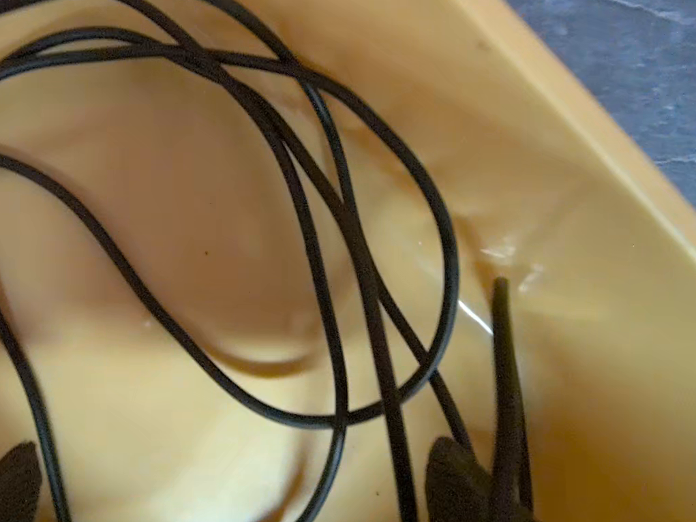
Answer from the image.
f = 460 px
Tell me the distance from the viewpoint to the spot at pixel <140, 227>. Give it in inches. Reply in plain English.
The z-distance from the camera to the spot at pixel <140, 227> is 4.6 in.
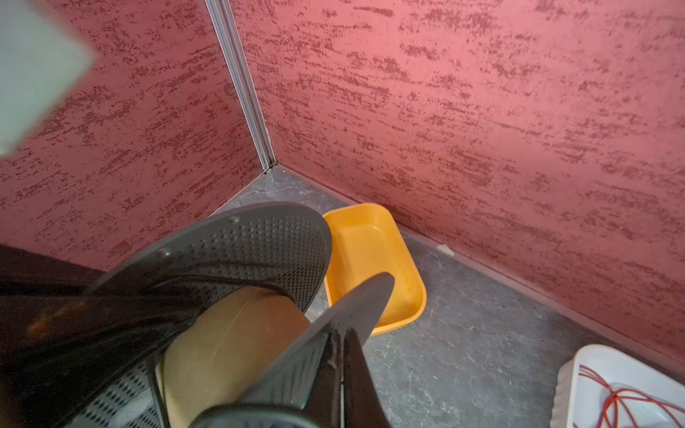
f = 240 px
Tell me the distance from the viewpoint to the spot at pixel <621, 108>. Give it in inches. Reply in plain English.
The z-distance from the camera to the spot at pixel <621, 108> is 10.0 in.
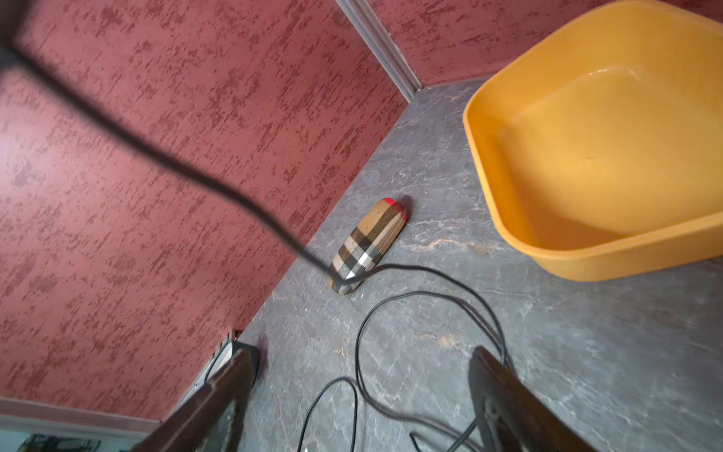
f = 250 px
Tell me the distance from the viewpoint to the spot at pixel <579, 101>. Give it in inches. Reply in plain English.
The z-distance from the camera to the spot at pixel <579, 101> is 11.0 in.
